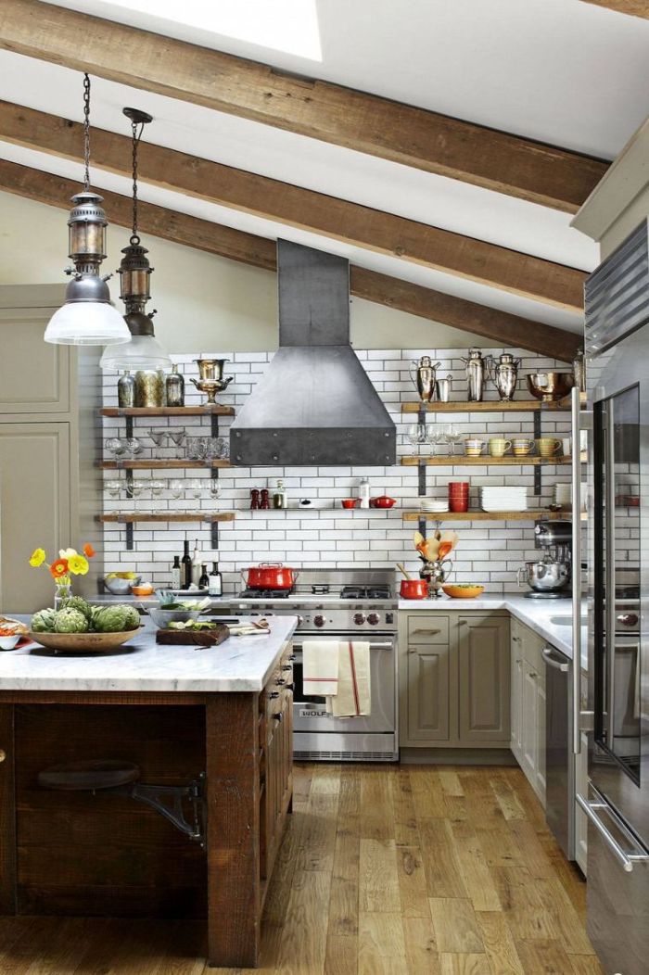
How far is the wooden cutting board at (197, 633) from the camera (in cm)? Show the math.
Opposite edges: (155, 638), (229, 634)
Physical span ~ 30.1 cm
Span in pixels = sqrt((229 - 155)**2 + (638 - 634)**2) = 74 px
Focal length ~ 960 px
Distance from the camera = focal length * physical span / span in pixels = 960 * 30.1 / 74 = 390.5 cm
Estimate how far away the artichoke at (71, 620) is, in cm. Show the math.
Opposite edges: (53, 621), (88, 621)
Physical span ~ 13.1 cm
Span in pixels = 88 - 53 = 35 px
Distance from the camera = focal length * physical span / span in pixels = 960 * 13.1 / 35 = 359.3 cm
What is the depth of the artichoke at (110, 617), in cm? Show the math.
Opposite edges: (91, 619), (126, 619)
Physical span ~ 13.6 cm
Span in pixels = 126 - 91 = 35 px
Distance from the camera = focal length * physical span / span in pixels = 960 * 13.6 / 35 = 373.0 cm
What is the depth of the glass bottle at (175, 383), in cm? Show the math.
Opposite edges: (174, 364), (174, 407)
Physical span ~ 28.9 cm
Span in pixels = 407 - 364 = 43 px
Distance from the camera = focal length * physical span / span in pixels = 960 * 28.9 / 43 = 645.2 cm
